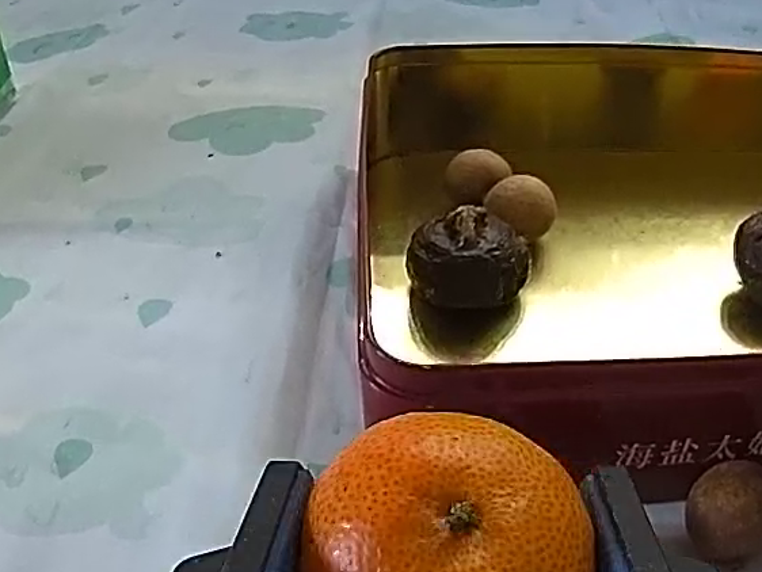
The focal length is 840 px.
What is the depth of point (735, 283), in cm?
28.2
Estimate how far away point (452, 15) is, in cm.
47.4
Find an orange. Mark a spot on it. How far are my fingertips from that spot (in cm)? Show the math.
Where the fingertips would meet: pixel (442, 486), depth ≈ 13.1 cm
Orange: pixel (450, 552), depth ≈ 9.5 cm
Forward = object depth − fingertip depth = 9.5 − 13.1 = -3.6 cm
Right of the fingertips ≈ 0.1 cm
Down from the fingertips ≈ -0.1 cm
Distance = √(forward² + right² + down²) = √((-3.6)² + 0.1² + (-0.1)²) = 3.6 cm
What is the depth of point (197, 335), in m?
0.255
